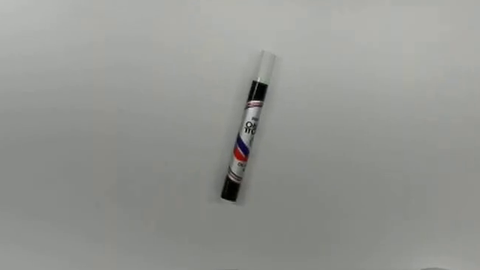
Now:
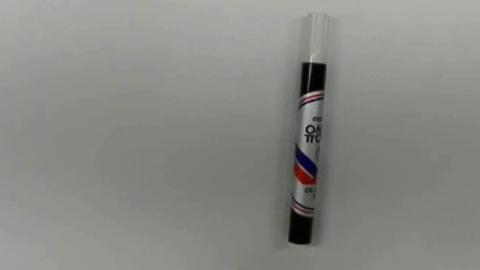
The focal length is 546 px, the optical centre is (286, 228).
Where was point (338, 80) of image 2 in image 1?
[274, 97]
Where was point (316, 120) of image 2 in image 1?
[254, 120]
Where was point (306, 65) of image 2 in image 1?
[254, 83]
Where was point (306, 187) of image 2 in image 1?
[239, 162]
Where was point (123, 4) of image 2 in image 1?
[143, 16]
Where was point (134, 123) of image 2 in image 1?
[133, 94]
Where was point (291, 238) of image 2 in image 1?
[223, 195]
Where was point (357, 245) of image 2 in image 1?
[267, 210]
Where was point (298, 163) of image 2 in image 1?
[237, 145]
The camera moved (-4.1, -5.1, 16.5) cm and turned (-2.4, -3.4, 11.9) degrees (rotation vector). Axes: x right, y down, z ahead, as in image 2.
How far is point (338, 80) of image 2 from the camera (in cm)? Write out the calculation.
In image 1: (274, 97)
Lens distortion: small
Corrected for the turn = (274, 97) rotated by (2.4, 3.4, -11.9) degrees = (277, 75)
Shift in x = 277 - 338 = -61 px
Pixels from centre = 277 - 286 = -9 px
Depth = (focal length · move right - pixels from centre · move ahead) / shift = (546 · (-4.1) - (-9) · 16.5) / (-61) = (-2238.6 - (-148.5)) / (-61) = -2090.1 / (-61) = 34.3 cm
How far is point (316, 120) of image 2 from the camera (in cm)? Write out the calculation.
In image 1: (254, 120)
Lens distortion: small
Corrected for the turn = (254, 120) rotated by (2.4, 3.4, -11.9) degrees = (262, 102)
Shift in x = 262 - 316 = -54 px
Pixels from centre = 262 - 286 = -24 px
Depth = (focal length · move right - pixels from centre · move ahead) / shift = (546 · (-4.1) - (-24) · 16.5) / (-54) = (-2238.6 - (-396)) / (-54) = -1842.6 / (-54) = 34.1 cm
